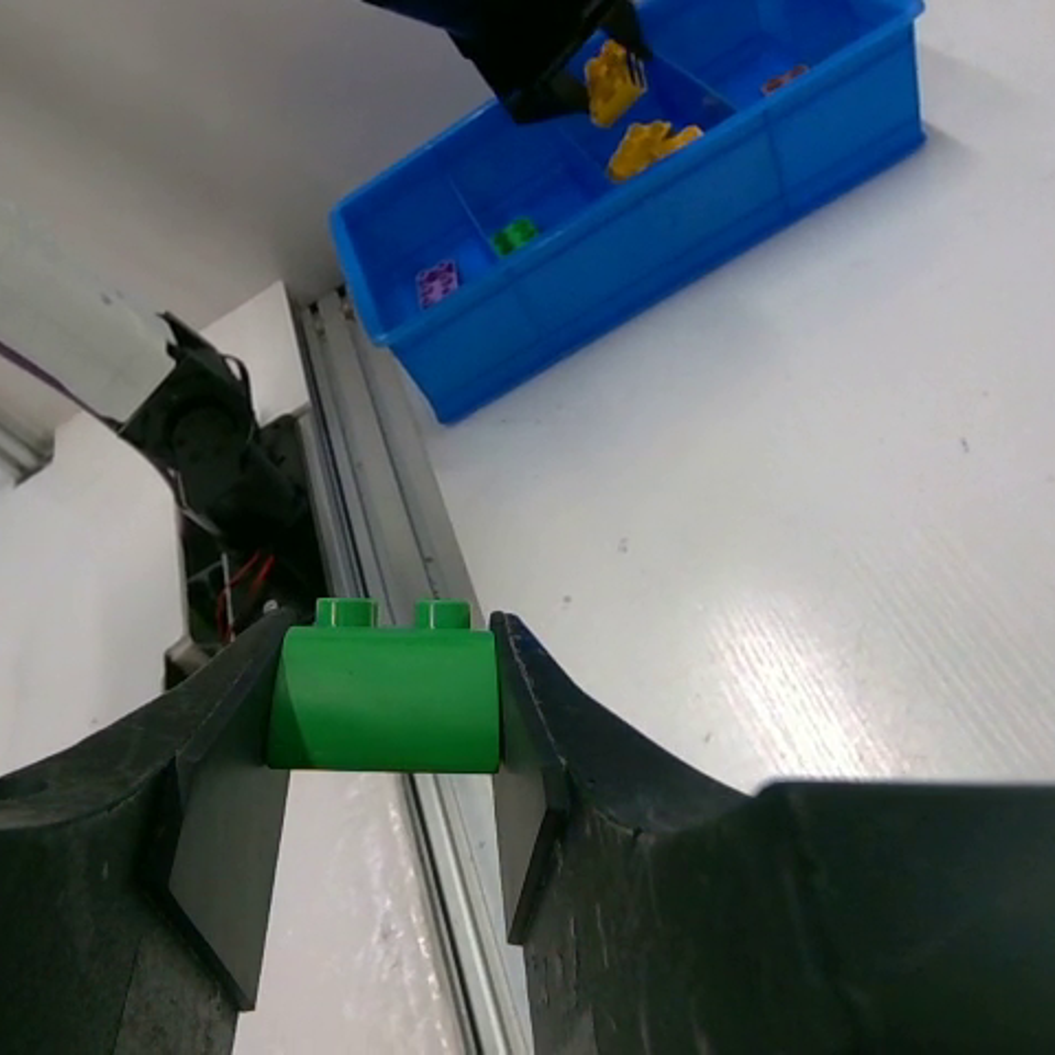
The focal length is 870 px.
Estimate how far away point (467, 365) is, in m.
0.536
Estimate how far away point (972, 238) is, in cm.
44.9
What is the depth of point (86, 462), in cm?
77.8
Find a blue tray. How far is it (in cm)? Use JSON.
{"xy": [614, 247], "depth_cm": 49.9}
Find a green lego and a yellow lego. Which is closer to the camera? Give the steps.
Green lego: pixel (374, 697), depth ~ 11.9 cm
Yellow lego: pixel (614, 78), depth ~ 52.0 cm
Comparison: 11.9 < 52.0
Closer to the camera: green lego
